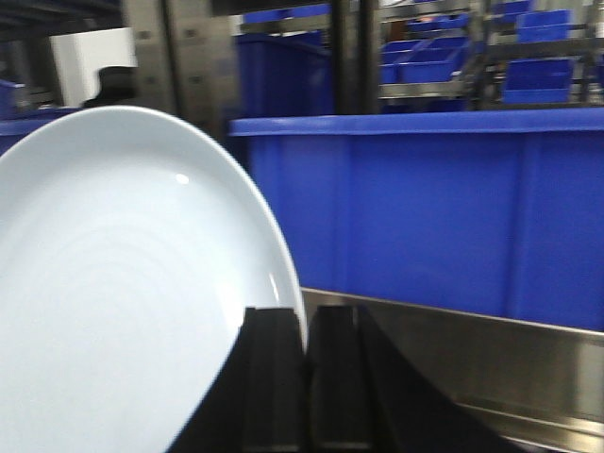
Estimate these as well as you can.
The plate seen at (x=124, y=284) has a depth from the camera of 176 mm.
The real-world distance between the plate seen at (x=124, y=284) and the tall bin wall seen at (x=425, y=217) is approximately 264 mm.
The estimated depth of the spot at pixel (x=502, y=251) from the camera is 351 mm.
